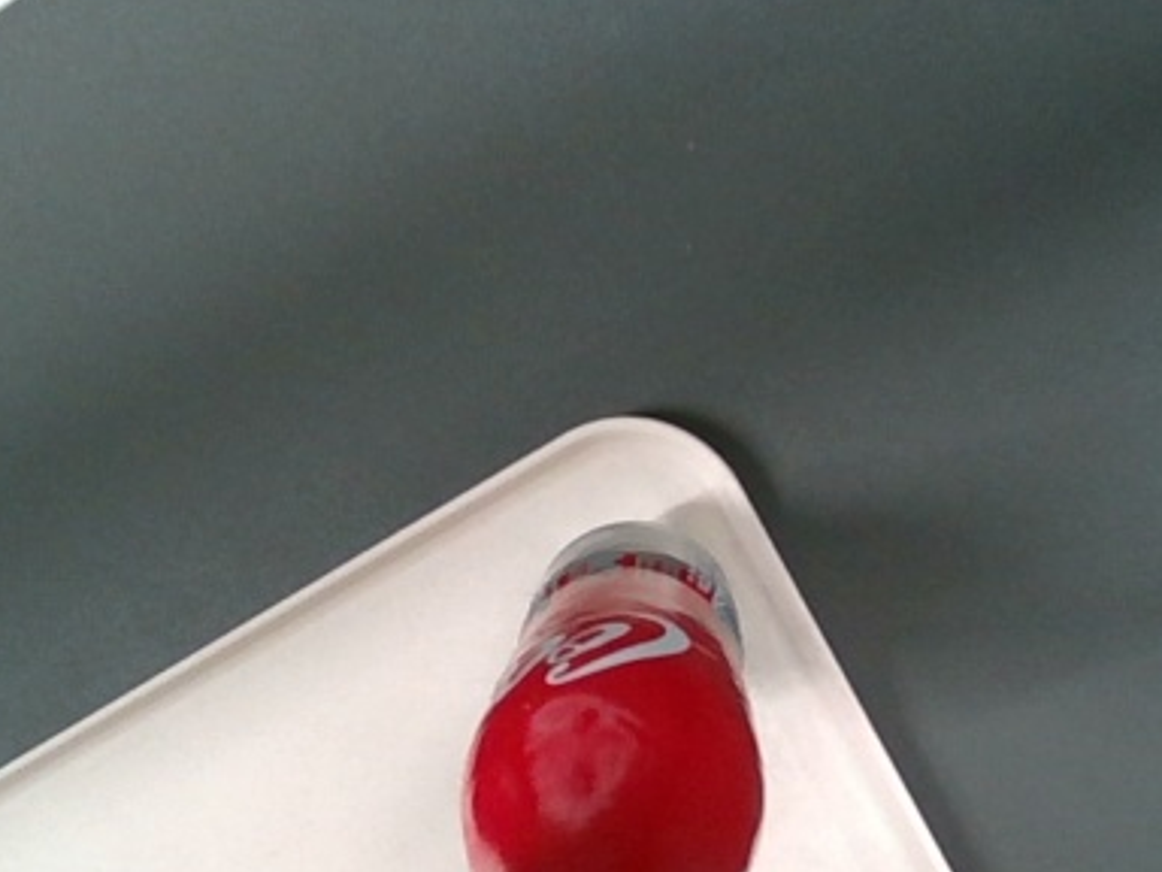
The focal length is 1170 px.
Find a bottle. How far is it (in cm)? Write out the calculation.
Pixel: (615, 755)
Edges: (473, 867), (745, 867)
Apparent size = 745 - 473 = 272 px
Actual size: about 4.1 cm
Depth = focal length * actual size / apparent size = 1170 * 4.1 / 272 = 17.6 cm
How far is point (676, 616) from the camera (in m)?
0.222
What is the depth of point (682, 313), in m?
0.307
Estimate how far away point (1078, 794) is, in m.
0.312
